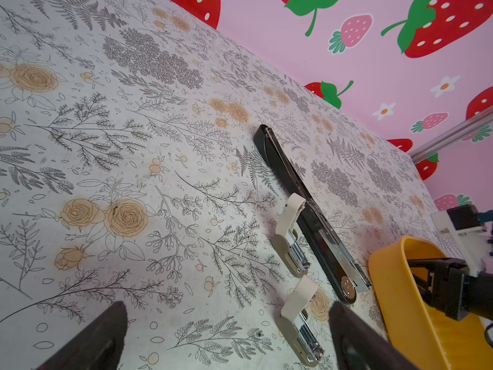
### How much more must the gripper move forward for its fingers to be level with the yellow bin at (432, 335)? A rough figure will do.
About 9 cm, forward only.

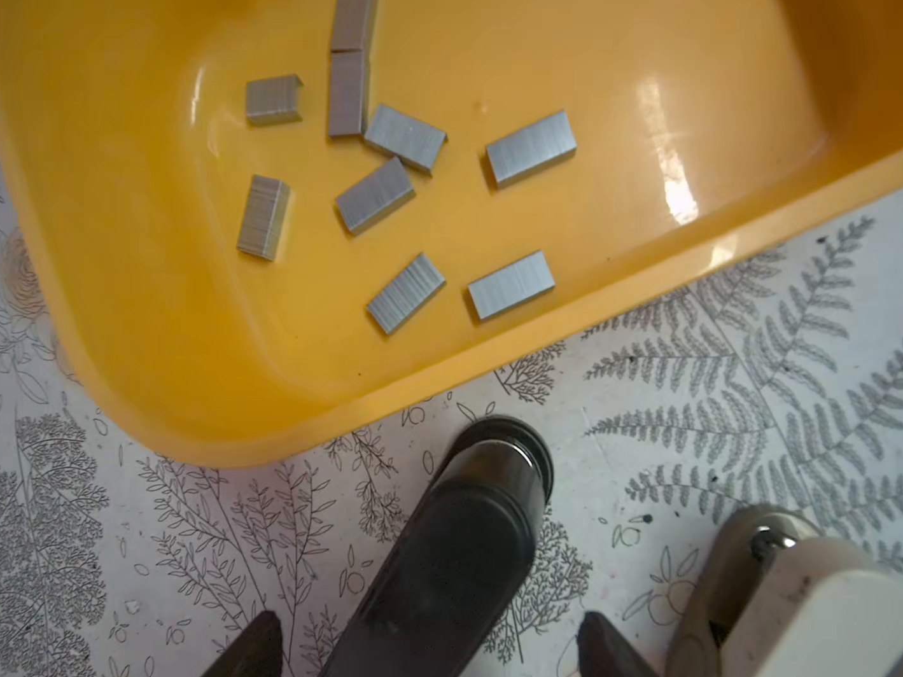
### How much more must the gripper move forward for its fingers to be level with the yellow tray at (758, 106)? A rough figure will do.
About 9 cm, forward only.

